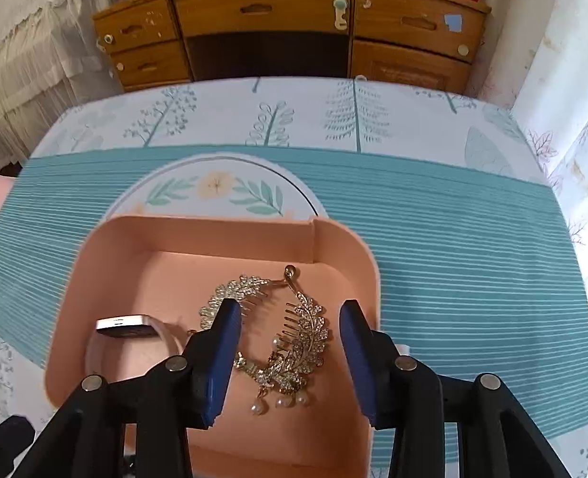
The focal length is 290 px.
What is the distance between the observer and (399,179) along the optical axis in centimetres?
22.2

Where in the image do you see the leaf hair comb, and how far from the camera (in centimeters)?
(301, 339), 16.1 centimeters

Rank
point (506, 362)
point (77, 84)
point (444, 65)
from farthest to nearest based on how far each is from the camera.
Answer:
point (77, 84)
point (444, 65)
point (506, 362)

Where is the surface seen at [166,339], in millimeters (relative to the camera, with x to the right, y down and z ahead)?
(-72, 57, 147)

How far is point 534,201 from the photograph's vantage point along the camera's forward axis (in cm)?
20.6

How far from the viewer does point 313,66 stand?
71.9 cm

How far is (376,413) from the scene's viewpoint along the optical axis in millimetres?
65

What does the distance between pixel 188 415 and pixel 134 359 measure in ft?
0.413

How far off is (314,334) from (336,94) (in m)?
0.245

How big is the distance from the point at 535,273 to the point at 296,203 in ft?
0.664

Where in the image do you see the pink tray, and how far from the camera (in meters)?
(120, 238), 0.172 meters

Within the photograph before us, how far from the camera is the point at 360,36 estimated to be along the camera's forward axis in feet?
1.985

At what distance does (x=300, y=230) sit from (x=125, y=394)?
0.380 ft

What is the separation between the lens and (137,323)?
0.481 ft

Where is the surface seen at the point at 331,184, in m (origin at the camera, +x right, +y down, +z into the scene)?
(0.029, -0.041, 0.221)

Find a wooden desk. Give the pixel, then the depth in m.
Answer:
[291, 24], 0.613 m

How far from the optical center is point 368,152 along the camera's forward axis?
0.238 m

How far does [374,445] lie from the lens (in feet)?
0.427

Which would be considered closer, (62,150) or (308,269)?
(308,269)

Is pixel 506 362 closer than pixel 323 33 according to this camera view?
Yes
